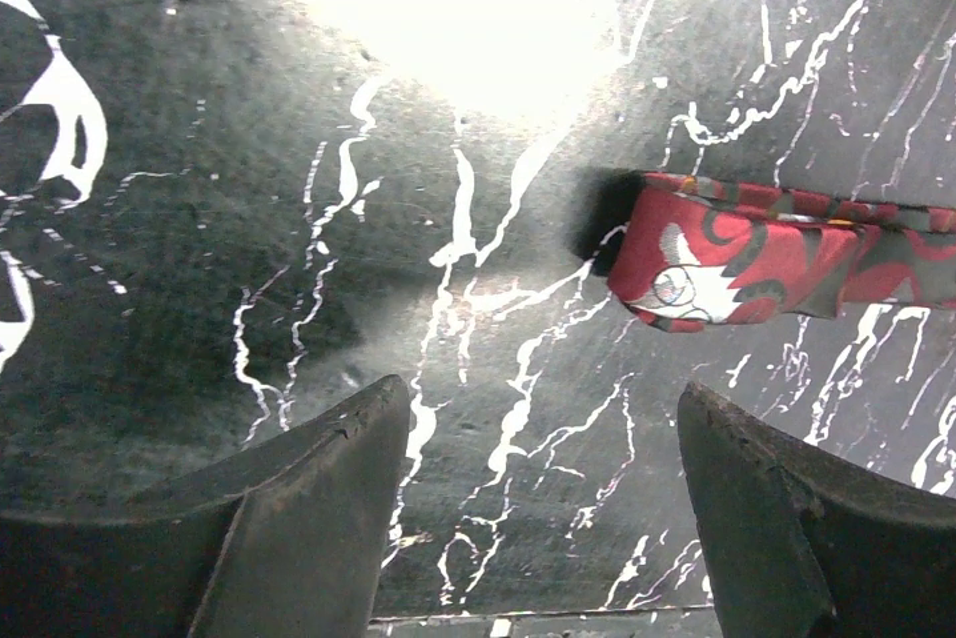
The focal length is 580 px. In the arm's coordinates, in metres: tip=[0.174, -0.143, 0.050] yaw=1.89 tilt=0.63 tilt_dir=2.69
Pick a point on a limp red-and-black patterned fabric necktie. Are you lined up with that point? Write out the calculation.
Limp red-and-black patterned fabric necktie: pixel (742, 252)
Going straight down, the gripper lands at: (486, 333)
Offset right in the image ≈ 0.060 m
Offset up in the image ≈ 0.031 m
Image right, in the arm's axes = (cos(yaw), sin(yaw)) = (cos(1.89), sin(1.89)) = (-0.314, 0.949)
Image up, in the arm's axes = (-sin(yaw), cos(yaw)) = (-0.949, -0.314)
Move = offset right × image right + offset up × image up = 0.060 × (-0.314, 0.949) + 0.031 × (-0.949, -0.314) = (-0.048, 0.047) m
Goal = tip + move = (0.174, -0.143) + (-0.048, 0.047) = (0.126, -0.096) m
Length of the move = √((-0.048)² + 0.047²) = 0.067 m
Lined up (within 0.02 m)? 0.067 ≥ 0.02, so no
